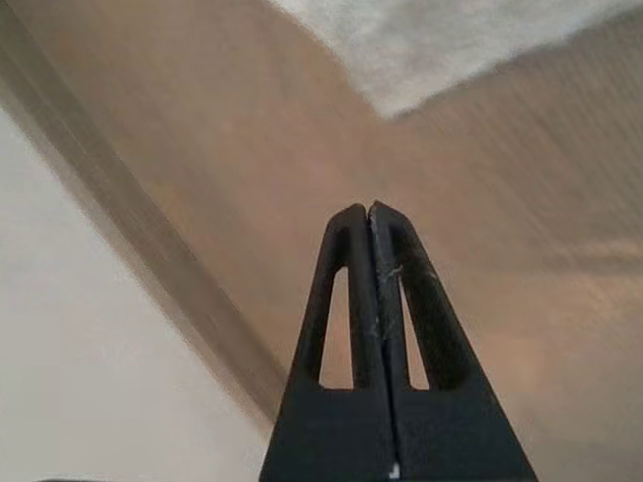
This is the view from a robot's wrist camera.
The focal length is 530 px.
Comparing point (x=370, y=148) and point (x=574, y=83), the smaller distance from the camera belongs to point (x=574, y=83).
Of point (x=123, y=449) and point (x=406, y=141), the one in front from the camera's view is point (x=406, y=141).
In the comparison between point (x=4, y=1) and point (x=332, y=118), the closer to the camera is point (x=332, y=118).
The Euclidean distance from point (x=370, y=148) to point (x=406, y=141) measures 3 cm.
